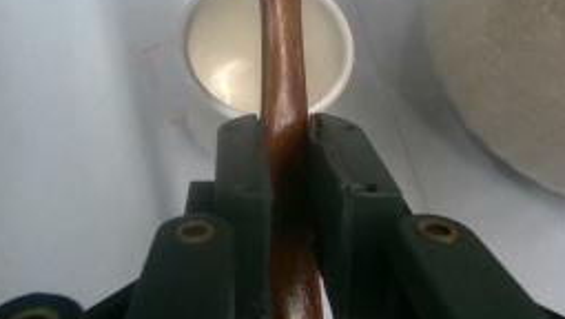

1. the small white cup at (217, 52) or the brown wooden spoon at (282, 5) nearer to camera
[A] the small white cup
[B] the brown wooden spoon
B
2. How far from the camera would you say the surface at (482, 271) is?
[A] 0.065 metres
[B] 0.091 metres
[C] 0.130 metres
A
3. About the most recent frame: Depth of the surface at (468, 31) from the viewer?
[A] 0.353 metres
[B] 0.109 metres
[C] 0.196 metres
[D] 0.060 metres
C
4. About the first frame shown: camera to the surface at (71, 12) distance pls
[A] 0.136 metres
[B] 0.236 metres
B
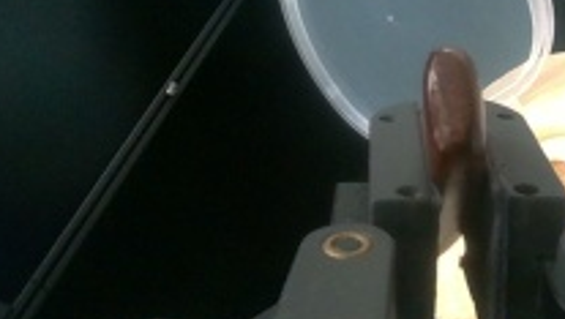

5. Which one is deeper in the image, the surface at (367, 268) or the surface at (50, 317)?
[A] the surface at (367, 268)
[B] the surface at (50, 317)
B
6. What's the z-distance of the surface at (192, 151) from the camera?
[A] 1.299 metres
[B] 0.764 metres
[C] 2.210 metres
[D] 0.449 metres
A
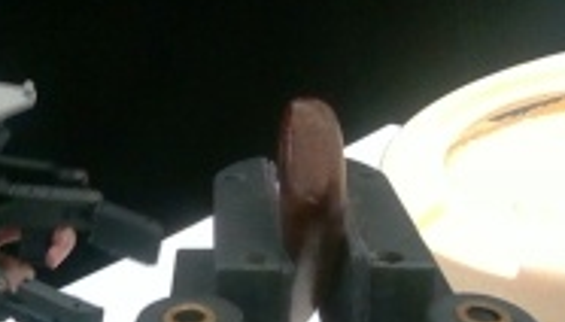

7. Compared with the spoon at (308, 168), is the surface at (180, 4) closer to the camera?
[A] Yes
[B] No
B
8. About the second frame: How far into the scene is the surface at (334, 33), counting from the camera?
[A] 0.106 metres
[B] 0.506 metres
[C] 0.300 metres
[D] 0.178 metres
C
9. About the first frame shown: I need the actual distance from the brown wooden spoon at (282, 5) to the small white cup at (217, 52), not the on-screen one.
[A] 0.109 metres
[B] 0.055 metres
A
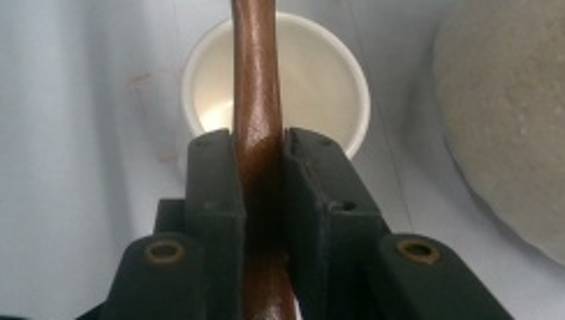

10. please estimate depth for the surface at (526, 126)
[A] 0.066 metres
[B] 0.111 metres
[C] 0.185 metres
C
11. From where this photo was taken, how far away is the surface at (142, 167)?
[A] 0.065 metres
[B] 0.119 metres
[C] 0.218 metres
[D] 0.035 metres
C
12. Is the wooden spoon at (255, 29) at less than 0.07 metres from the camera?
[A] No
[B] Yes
A
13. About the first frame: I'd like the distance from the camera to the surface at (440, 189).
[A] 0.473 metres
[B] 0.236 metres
B
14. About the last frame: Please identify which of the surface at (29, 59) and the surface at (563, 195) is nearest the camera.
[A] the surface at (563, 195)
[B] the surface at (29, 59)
A
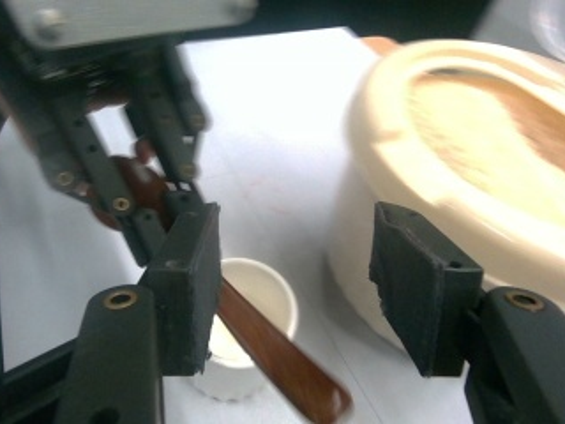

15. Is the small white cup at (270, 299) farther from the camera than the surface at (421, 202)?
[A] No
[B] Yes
B
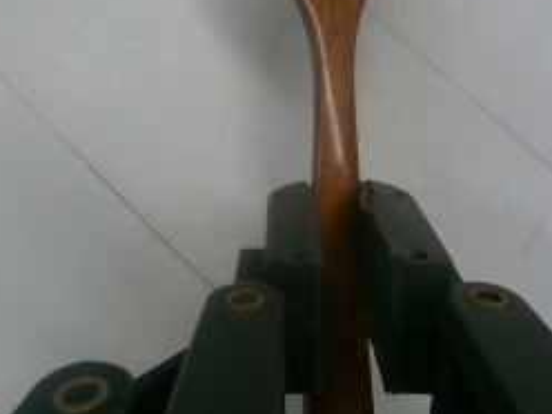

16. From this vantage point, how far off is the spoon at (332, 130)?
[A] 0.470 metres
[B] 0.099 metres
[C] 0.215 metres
B
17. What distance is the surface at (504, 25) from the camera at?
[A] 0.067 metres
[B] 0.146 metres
B
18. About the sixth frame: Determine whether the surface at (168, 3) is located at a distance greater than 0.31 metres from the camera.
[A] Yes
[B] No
B
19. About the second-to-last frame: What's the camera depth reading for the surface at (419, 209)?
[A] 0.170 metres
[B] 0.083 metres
A
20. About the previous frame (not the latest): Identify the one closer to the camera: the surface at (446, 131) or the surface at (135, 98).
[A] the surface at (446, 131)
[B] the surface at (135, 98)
B
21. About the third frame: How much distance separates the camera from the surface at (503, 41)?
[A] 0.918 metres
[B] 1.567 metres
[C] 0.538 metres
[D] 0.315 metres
B
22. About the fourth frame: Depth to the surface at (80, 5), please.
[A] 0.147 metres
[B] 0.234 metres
B
